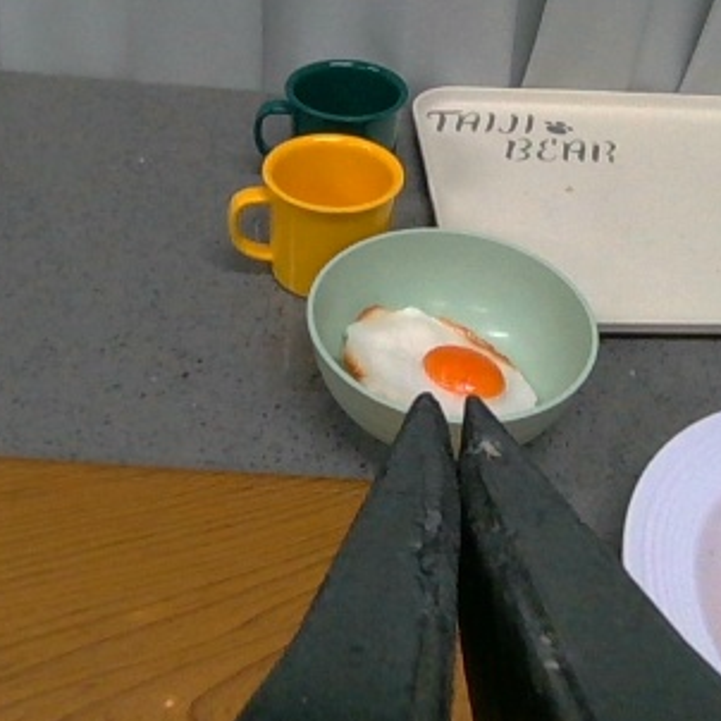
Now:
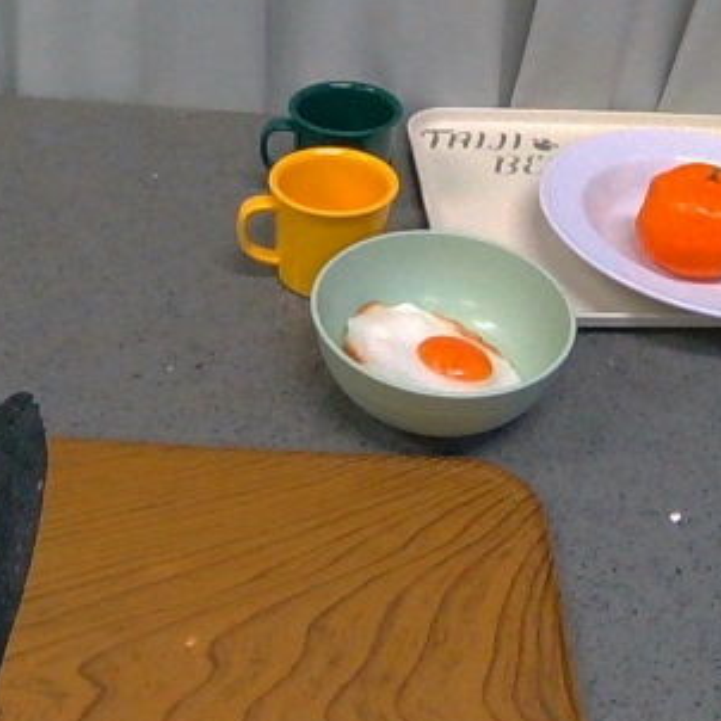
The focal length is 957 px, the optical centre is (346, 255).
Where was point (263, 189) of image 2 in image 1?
[257, 179]
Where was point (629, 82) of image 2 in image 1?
[650, 60]
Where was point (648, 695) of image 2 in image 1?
out of view
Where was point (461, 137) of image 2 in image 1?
[470, 119]
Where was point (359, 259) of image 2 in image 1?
[360, 259]
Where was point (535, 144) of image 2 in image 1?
[549, 127]
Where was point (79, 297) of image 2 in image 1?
[57, 295]
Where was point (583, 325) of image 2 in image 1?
[604, 332]
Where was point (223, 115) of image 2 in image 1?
[215, 93]
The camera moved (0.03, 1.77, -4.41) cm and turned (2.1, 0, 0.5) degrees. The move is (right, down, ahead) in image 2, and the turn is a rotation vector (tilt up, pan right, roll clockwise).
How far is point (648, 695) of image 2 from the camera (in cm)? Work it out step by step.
Same point in image 1: out of view, so can't triangulate
Depth by eye ~ 36.6 cm
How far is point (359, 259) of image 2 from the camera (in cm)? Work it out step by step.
Same point in image 1: (360, 259)
Lens distortion: small
Corrected for the turn = (360, 259) rotated by (-2.1, 0, -0.5) degrees = (360, 294)
Parallax in y = 294 - 259 = 35 px
Pixels from centre = 294 - 255 = 39 px
Depth = (focal length * move down - pixels from centre * move ahead) / parallax = (957 * 1.77 - 39 * (-4.41)) / 35 = (1693.89 - (-171.99)) / 35 = 1865.88 / 35 = 53.3 cm
